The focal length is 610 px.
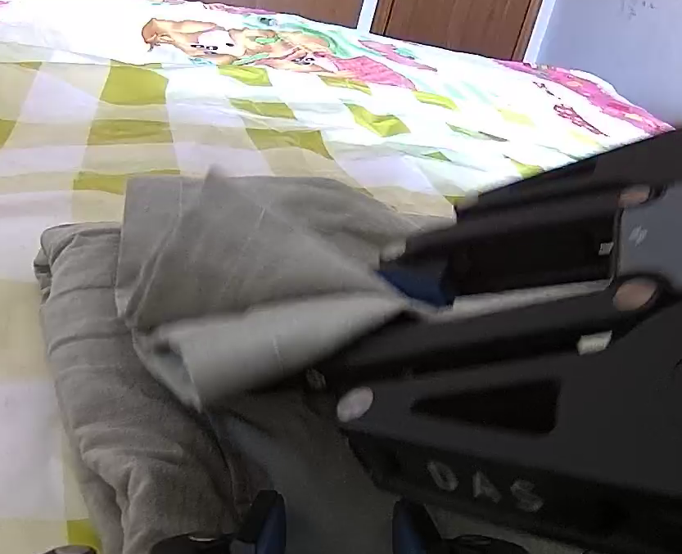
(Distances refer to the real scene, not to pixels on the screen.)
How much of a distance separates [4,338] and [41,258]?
0.137 ft

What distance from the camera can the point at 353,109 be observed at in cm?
56.8

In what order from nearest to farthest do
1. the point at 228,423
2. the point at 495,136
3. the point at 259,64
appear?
the point at 228,423 → the point at 495,136 → the point at 259,64

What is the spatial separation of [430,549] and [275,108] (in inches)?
18.46

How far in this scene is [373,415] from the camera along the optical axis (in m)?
0.10

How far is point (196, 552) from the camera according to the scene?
0.09 metres

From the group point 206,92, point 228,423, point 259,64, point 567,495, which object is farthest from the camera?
point 259,64

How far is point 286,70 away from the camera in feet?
2.17

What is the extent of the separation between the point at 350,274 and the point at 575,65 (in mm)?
3219

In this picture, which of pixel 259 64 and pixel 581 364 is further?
pixel 259 64

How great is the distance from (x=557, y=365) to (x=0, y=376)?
0.559ft

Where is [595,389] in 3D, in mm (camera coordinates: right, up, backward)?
(36, -15, -81)

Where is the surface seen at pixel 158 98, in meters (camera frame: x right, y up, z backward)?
(-0.147, 0.149, -0.472)

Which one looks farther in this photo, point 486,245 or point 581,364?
point 486,245

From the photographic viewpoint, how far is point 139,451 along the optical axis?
142mm

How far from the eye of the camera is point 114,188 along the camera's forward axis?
0.28m

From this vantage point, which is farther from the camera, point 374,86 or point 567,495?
point 374,86

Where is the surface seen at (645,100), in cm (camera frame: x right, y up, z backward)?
(136.3, 84.5, -245.4)

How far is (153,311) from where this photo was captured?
0.14 metres

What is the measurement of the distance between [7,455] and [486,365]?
0.444 ft

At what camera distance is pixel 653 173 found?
139mm

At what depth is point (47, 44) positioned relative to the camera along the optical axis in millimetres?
559

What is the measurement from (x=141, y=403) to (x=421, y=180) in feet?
0.97
